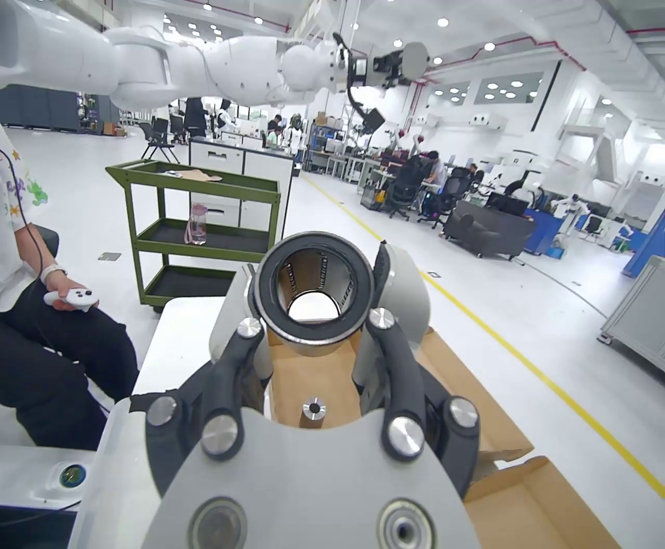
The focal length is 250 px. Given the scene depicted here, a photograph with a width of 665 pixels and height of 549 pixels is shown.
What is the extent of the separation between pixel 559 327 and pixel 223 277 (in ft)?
8.94

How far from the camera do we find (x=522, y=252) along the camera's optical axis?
3734mm

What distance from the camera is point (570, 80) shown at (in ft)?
12.25

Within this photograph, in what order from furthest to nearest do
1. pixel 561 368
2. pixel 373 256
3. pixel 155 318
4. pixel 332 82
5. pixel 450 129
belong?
1. pixel 450 129
2. pixel 373 256
3. pixel 561 368
4. pixel 155 318
5. pixel 332 82

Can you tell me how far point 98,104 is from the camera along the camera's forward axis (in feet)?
14.84

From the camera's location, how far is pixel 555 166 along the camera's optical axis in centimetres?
402.0

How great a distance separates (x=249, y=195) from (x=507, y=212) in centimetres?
329.6

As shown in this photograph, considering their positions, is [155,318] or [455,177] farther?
[455,177]

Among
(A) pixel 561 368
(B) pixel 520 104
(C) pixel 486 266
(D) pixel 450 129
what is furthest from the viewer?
(D) pixel 450 129

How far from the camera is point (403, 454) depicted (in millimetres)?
53

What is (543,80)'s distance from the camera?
4.12 meters

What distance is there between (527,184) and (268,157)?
305.7 centimetres

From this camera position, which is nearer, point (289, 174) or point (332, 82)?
point (332, 82)

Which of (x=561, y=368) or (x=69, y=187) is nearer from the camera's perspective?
(x=561, y=368)

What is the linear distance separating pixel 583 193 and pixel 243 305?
6277 mm

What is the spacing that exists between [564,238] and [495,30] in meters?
3.68

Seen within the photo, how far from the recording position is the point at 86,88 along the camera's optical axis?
0.34 meters

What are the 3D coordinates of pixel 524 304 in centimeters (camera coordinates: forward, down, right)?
(223.8, 37.1, 187.7)

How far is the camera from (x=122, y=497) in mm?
288

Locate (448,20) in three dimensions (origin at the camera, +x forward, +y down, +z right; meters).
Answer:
(3.933, -4.221, 2.148)

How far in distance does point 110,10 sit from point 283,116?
3.70 m

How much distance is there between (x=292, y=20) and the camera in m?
5.20

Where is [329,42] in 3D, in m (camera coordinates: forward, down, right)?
(0.454, -0.424, 0.010)
